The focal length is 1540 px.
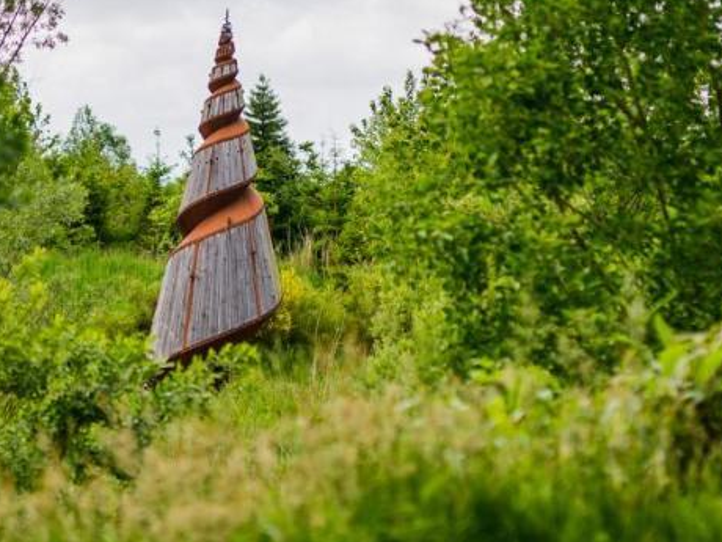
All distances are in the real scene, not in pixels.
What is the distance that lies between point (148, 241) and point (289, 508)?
21.3 meters

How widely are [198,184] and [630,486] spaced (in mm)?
8747

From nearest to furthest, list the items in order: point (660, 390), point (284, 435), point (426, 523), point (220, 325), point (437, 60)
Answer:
point (426, 523) → point (660, 390) → point (284, 435) → point (437, 60) → point (220, 325)

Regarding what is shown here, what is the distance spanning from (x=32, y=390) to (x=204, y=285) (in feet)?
13.7

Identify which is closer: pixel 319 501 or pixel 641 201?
pixel 319 501

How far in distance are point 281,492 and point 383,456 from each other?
326 millimetres

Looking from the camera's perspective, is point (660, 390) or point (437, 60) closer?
point (660, 390)

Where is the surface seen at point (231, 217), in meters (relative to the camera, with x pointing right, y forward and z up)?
(-1.09, 12.96, 0.45)

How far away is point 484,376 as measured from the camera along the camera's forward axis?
6.13 metres

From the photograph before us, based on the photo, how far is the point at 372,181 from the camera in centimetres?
1546

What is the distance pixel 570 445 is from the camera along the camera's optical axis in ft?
16.6

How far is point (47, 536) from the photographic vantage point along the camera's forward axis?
455cm

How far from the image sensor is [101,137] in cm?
3304

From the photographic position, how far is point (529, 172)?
25.2ft

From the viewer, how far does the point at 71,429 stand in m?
8.56

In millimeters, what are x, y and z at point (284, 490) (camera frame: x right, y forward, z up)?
(-231, 4665, -656)

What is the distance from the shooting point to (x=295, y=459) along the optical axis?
515 centimetres

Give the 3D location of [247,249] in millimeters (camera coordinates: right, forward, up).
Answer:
(-940, 12713, 182)

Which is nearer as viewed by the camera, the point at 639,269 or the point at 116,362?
the point at 639,269

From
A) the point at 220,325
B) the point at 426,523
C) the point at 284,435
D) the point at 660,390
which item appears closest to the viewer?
the point at 426,523

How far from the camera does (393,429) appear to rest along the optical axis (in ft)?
15.7

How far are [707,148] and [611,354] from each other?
42.4 inches

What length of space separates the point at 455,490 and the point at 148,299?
14.8 meters
